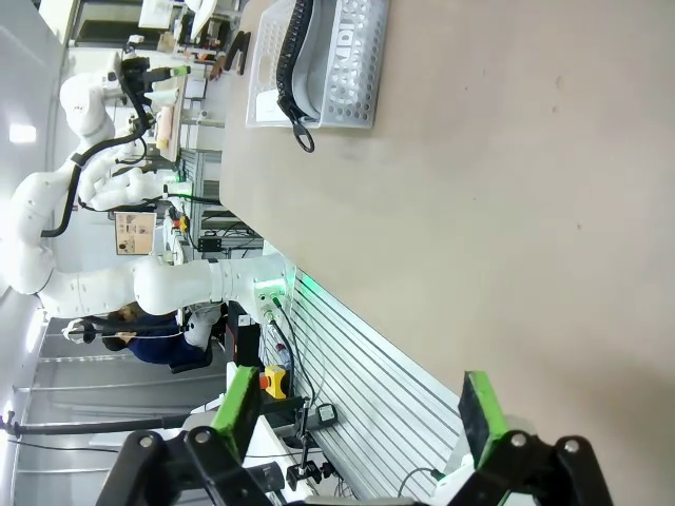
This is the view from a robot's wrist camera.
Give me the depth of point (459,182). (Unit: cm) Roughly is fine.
33
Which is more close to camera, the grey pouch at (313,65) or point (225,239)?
grey pouch at (313,65)
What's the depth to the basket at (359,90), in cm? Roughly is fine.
39
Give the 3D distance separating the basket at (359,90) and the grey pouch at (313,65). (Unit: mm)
57
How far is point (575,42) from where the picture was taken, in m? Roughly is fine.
0.19
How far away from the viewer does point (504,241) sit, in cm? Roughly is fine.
29
